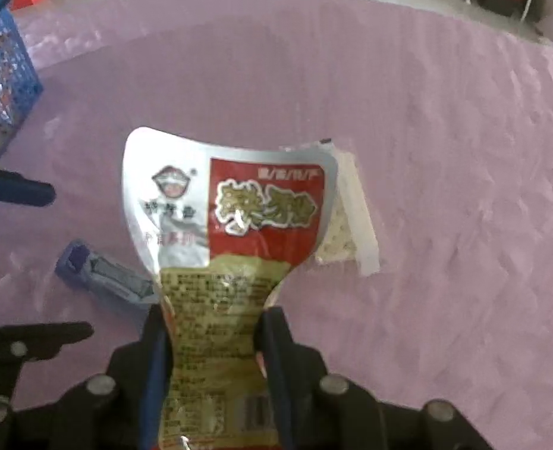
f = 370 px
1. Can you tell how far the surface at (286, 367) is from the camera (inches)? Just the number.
3.5
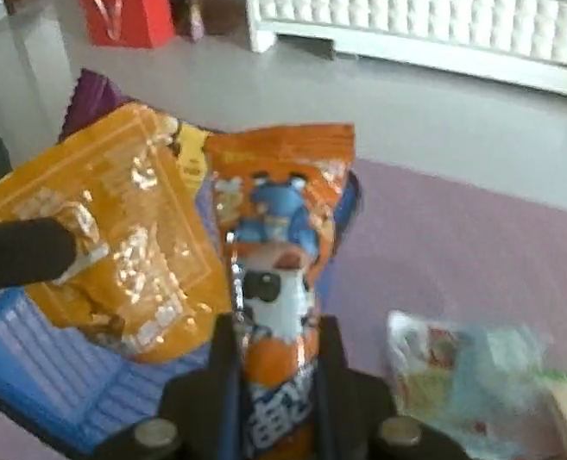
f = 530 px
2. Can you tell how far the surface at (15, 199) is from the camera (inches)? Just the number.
5.3
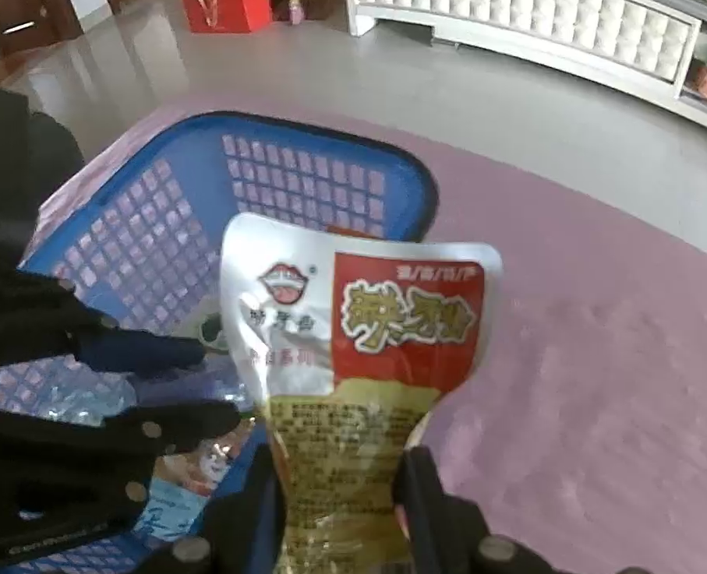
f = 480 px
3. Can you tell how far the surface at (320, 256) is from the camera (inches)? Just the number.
5.2
